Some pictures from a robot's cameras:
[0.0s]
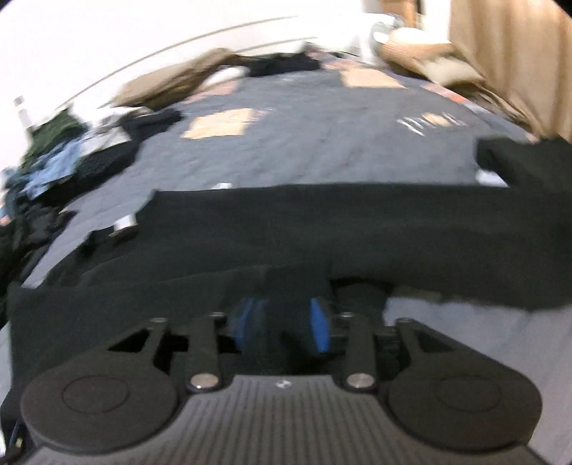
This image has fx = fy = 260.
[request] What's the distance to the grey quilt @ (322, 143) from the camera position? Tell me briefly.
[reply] Approximately 0.487 m.
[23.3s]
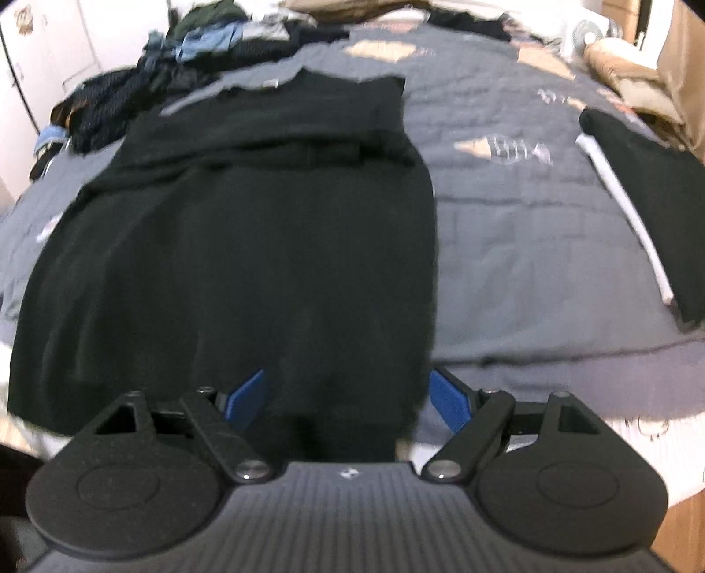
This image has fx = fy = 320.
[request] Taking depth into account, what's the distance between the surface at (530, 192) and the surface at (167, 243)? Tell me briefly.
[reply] Just about 0.391 m.
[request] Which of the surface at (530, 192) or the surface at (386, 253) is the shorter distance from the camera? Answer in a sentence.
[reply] It's the surface at (386, 253).
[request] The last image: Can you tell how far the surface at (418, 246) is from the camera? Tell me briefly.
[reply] 0.261 m.
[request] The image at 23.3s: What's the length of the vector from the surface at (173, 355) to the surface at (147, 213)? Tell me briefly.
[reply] Estimated: 0.173 m.
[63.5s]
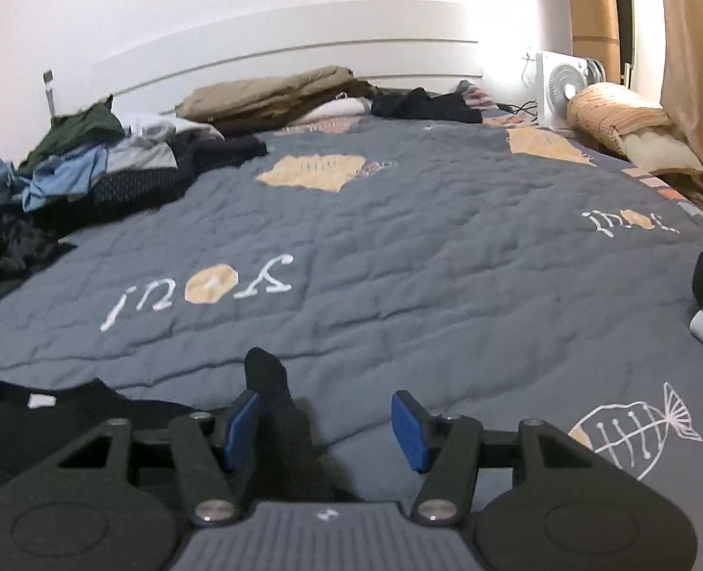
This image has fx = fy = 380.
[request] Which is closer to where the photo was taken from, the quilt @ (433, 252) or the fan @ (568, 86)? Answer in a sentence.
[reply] The quilt is nearer.
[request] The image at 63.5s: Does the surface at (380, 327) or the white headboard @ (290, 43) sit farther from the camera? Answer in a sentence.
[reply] That would be the white headboard @ (290, 43).
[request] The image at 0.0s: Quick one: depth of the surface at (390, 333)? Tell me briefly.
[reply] Roughly 0.083 m from the viewpoint.
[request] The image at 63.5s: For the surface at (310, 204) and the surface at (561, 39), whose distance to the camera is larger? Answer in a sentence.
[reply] The farther one is the surface at (561, 39).
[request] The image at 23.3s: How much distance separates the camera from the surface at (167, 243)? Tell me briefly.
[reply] Depth: 0.291 m.
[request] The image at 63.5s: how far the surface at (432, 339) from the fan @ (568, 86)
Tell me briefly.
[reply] Roughly 1.595 m.
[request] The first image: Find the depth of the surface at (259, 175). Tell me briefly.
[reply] 0.453 m, roughly.
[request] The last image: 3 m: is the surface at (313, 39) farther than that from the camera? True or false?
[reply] False.
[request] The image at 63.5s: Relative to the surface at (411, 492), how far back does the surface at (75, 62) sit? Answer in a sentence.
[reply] That's about 1.079 m.
